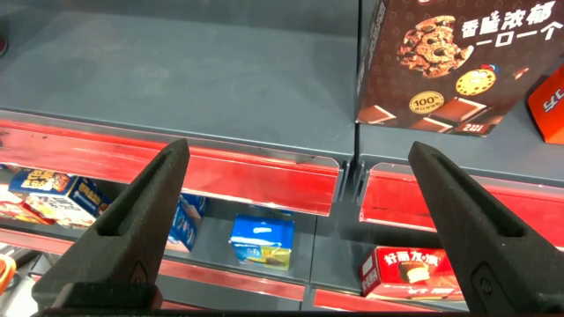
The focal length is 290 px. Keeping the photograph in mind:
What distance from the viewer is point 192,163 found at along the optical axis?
0.21 m

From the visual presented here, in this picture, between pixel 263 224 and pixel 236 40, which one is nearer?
pixel 236 40

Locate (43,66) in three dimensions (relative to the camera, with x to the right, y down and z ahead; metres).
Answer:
(-0.213, -0.083, 0.255)

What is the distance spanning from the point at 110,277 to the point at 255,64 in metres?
0.21

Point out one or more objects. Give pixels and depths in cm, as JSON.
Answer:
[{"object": "brown cookie box", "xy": [458, 61], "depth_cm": 15.7}]

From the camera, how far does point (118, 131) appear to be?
0.21 meters

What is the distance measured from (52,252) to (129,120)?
61.5 centimetres

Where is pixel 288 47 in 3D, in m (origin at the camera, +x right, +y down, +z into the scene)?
(0.007, -0.102, 0.262)

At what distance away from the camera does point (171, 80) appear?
0.24 m

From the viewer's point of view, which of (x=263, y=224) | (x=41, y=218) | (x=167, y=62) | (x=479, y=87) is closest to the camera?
(x=479, y=87)

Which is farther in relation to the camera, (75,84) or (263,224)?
(263,224)

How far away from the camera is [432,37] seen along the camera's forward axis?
149mm

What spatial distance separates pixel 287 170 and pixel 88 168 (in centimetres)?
16.4

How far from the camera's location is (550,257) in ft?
0.24

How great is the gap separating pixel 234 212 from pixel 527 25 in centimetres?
54.7

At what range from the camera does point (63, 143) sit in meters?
0.22

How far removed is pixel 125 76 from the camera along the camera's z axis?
0.24 meters

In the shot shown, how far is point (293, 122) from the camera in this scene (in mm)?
213
